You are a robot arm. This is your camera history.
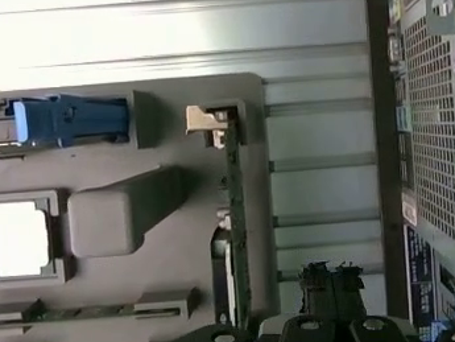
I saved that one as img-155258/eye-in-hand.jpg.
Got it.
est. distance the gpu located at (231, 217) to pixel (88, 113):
0.09 metres
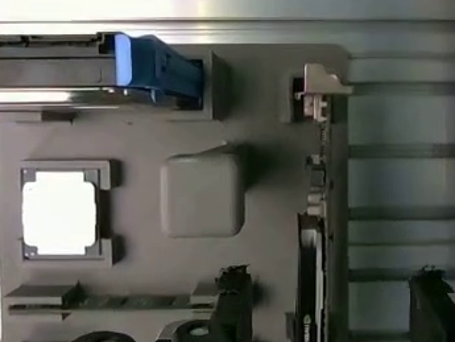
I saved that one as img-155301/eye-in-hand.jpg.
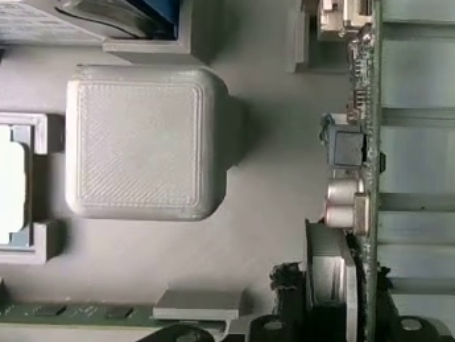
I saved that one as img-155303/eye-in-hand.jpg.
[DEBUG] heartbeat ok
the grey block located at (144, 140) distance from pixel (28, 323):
0.16 metres
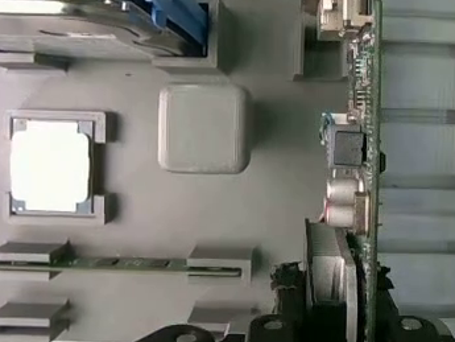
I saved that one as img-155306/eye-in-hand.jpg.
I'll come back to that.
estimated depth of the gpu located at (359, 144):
0.13 metres
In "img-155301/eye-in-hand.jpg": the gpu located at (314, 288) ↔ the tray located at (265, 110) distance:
0.12 metres
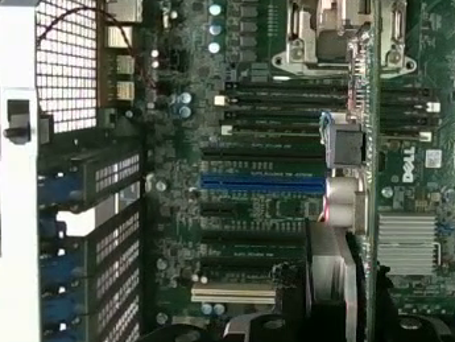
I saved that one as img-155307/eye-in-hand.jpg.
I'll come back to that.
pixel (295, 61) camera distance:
0.36 metres
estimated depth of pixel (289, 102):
0.37 metres
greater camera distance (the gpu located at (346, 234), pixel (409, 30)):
Pixel (409, 30)
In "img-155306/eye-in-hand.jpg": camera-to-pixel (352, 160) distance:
0.13 metres
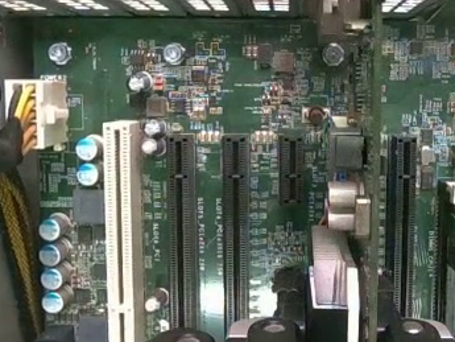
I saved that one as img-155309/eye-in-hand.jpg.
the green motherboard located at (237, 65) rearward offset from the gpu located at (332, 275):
0.07 metres
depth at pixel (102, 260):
0.21 metres
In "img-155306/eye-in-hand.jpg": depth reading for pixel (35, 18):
0.18 metres
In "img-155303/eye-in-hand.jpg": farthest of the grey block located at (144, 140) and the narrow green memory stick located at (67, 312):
The narrow green memory stick
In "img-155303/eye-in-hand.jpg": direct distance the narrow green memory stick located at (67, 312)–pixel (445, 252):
0.17 metres
